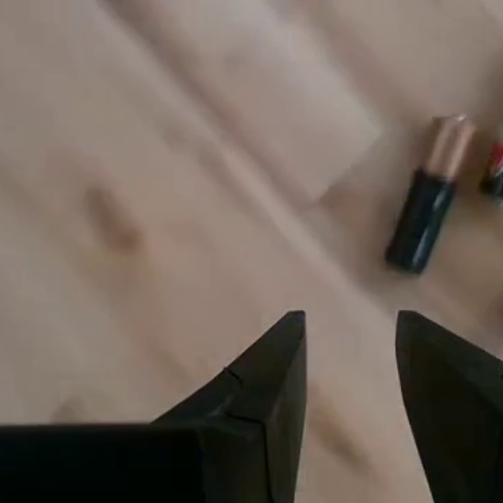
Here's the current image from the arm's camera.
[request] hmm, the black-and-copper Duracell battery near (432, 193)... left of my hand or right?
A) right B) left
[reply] A)
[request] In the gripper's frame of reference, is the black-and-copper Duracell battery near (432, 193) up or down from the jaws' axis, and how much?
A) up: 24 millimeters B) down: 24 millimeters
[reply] A)
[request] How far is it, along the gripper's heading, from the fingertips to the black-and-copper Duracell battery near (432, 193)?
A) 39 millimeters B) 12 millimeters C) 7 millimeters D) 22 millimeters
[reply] A)
